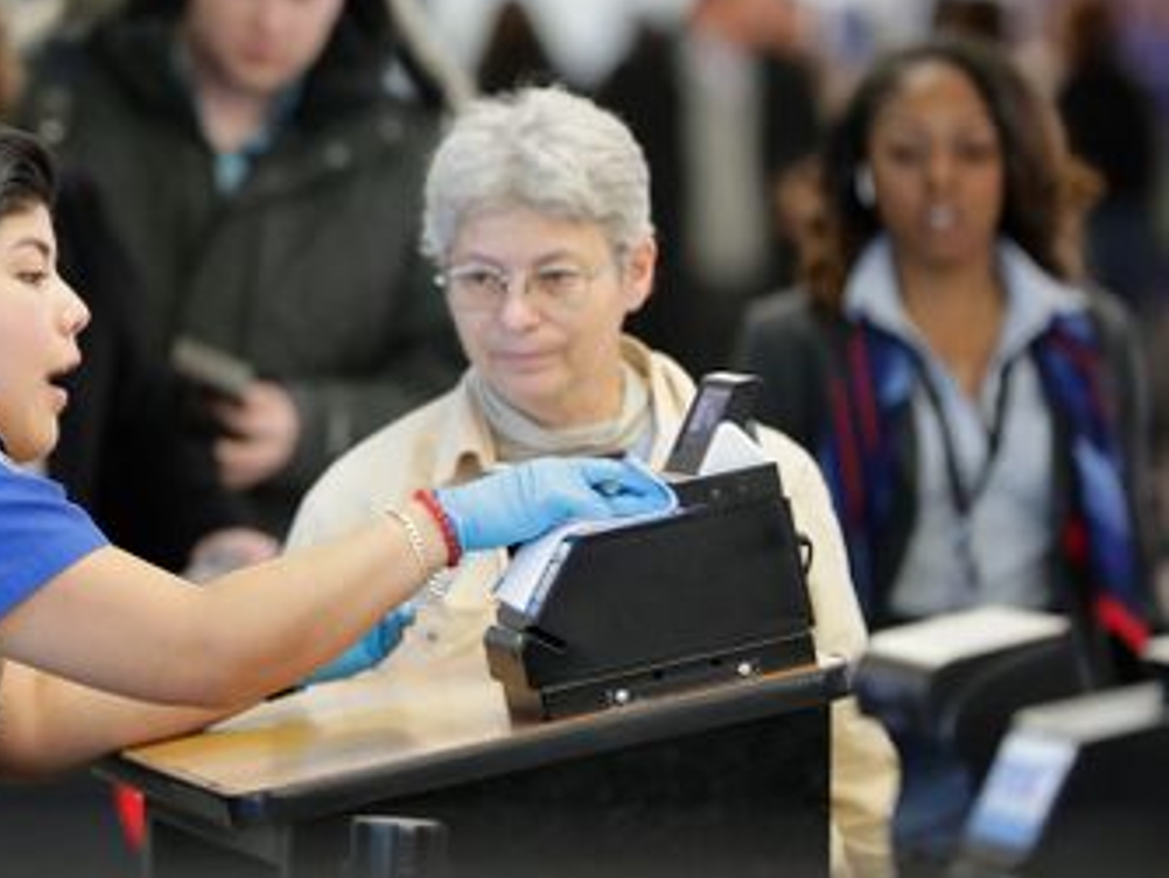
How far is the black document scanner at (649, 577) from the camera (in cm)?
483.4
